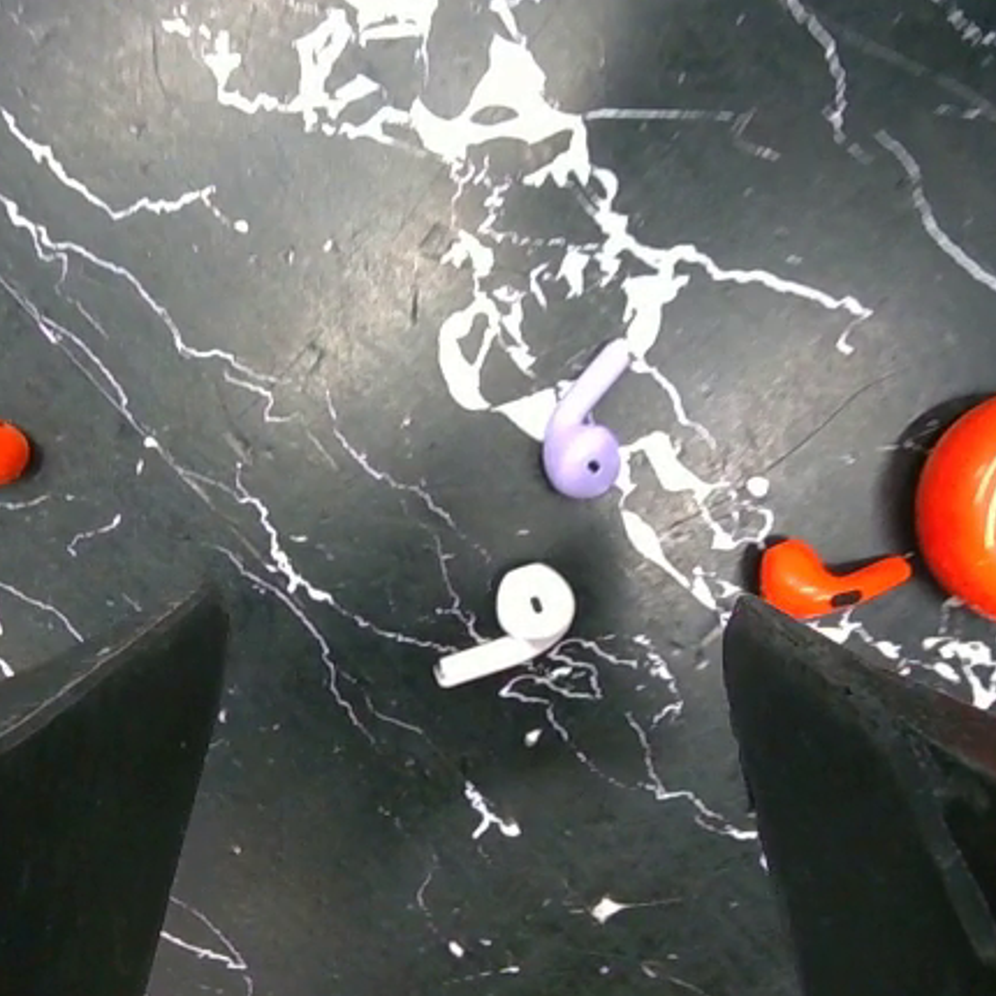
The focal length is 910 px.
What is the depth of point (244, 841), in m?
0.19
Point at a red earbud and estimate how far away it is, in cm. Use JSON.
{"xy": [800, 587], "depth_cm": 18.4}
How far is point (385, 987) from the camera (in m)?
0.20
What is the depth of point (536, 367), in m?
0.19
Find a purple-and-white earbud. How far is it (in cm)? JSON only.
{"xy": [582, 450], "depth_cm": 17.9}
